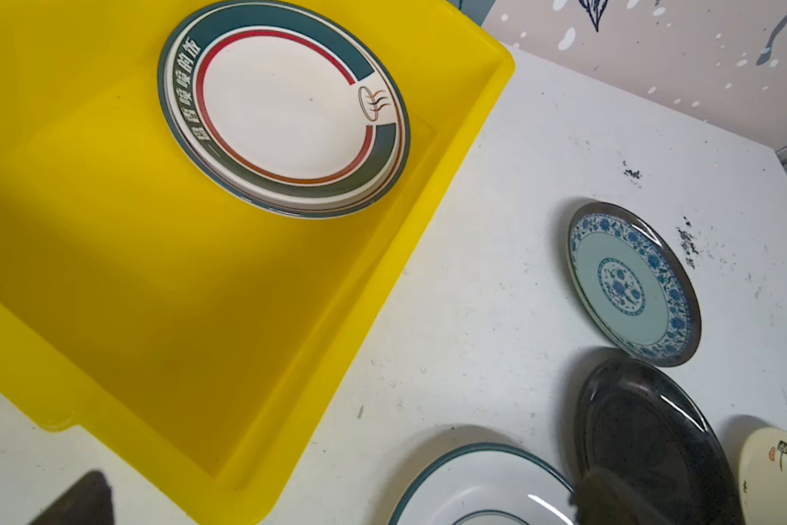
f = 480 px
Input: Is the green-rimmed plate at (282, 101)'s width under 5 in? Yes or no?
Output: no
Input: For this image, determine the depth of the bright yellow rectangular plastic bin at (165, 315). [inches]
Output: about 11.3 in
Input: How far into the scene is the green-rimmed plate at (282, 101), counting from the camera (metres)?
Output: about 0.379 m
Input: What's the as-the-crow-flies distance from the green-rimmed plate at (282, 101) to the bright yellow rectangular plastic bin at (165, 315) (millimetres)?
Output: about 180 mm
